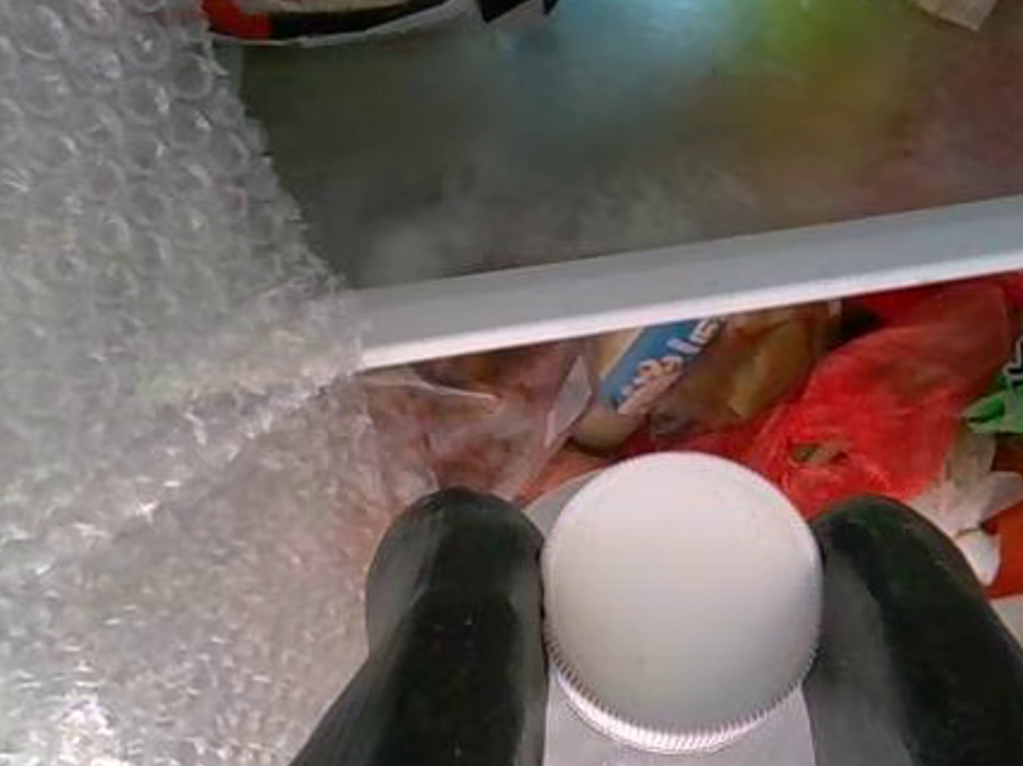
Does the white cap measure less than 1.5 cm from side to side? no
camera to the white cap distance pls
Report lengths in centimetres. The distance from the camera to the white cap is 9.4 cm.
